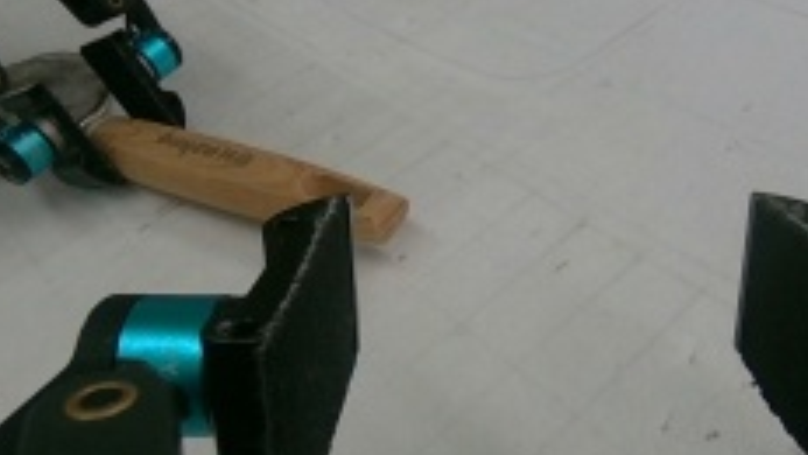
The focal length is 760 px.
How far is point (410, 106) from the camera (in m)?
0.266
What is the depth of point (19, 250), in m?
0.238
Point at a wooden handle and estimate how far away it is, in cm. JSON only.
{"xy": [218, 173], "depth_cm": 22.2}
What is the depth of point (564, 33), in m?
0.286
